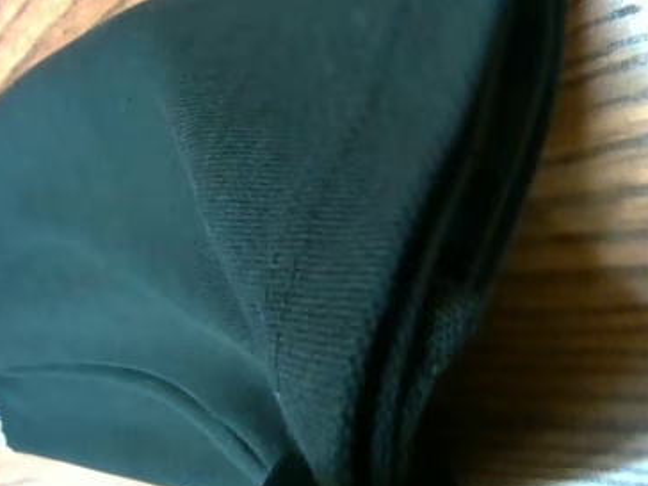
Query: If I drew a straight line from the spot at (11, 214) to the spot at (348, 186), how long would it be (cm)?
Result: 19.2cm
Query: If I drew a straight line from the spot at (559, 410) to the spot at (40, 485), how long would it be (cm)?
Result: 45.2cm
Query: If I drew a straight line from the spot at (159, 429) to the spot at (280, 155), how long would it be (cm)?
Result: 18.0cm
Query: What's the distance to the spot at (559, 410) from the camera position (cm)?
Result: 14.0cm
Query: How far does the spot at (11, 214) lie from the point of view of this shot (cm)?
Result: 24.9cm
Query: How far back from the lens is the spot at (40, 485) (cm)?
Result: 46.6cm
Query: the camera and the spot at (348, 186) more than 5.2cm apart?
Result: Yes
